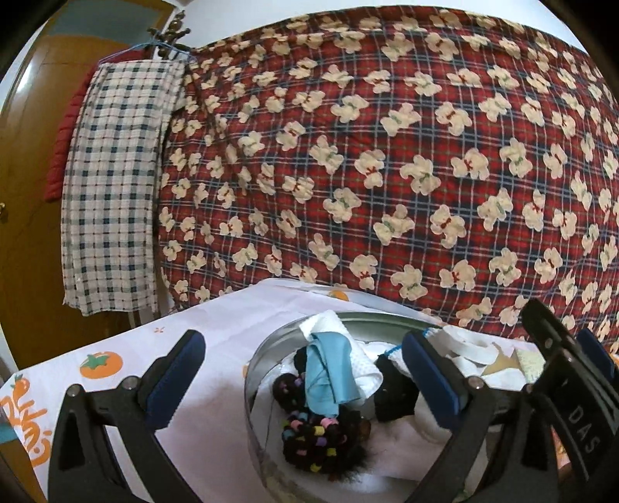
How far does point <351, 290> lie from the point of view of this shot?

Around 505 mm

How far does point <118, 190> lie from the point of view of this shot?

Around 596 mm

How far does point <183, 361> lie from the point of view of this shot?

Around 83 mm

